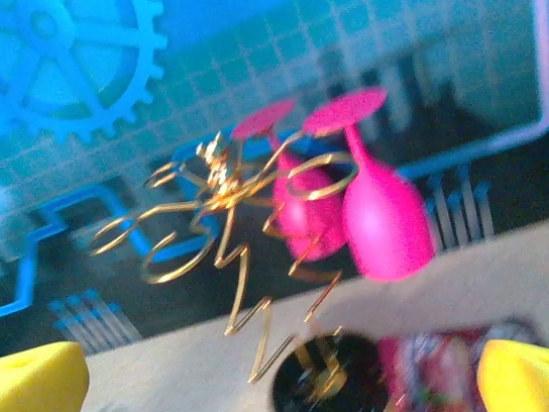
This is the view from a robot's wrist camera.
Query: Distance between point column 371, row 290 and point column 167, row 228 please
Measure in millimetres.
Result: 316 mm
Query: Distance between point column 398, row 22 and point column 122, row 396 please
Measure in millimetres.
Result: 633 mm
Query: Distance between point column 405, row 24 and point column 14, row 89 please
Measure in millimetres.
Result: 481 mm
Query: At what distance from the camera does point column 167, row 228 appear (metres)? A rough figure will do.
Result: 0.59 m
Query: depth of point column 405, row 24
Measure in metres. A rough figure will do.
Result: 0.45 m
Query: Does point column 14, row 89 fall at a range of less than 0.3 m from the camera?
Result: no
